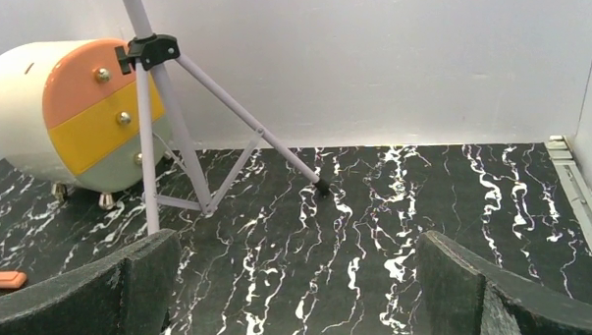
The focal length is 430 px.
Which is nearest the camera out of point 314,115 and point 156,320?

point 156,320

Which is nearest the camera out of point 447,187 and point 526,257?

point 526,257

Which is nearest the camera out of point 519,160 and point 374,128?

point 519,160

Less than 32 centimetres from the camera: is that where point 60,98 is?

no

